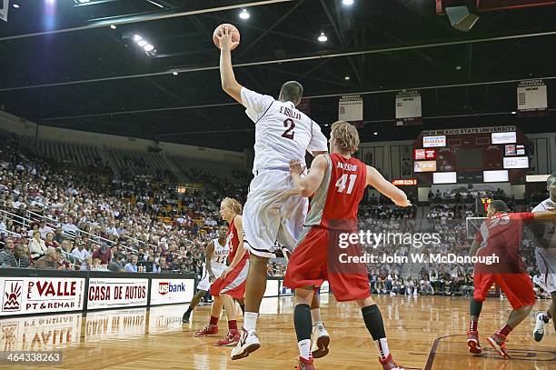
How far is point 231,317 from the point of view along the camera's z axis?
6.34 meters

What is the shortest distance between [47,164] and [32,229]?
9139 mm

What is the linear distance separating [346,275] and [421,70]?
52.9 ft

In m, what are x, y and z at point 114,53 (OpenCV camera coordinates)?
(-5.27, -4.23, 16.59)

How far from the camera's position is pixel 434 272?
23.0m

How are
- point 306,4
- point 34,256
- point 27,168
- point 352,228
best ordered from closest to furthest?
point 352,228, point 34,256, point 306,4, point 27,168

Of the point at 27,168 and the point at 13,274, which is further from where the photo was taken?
the point at 27,168

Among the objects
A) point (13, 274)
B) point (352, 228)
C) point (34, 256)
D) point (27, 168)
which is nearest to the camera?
point (352, 228)

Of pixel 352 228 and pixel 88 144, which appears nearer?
pixel 352 228

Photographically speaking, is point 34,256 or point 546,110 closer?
point 34,256

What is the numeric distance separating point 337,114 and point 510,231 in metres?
20.2

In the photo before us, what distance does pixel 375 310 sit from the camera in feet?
11.7

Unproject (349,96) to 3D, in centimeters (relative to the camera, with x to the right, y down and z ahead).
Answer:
(240, -297, 1741)

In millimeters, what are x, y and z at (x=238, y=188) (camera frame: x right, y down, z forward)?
(-2373, 218, 31031)

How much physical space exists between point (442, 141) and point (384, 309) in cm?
636

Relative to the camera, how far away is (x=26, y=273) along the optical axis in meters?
9.34

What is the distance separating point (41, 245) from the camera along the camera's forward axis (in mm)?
12000

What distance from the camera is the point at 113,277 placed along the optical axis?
1167cm

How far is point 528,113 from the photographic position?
1602 cm

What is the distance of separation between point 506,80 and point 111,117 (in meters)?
18.2

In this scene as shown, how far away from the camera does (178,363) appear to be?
4.59m

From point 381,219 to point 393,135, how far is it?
6162 mm

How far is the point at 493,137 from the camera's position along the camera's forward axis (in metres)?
16.4
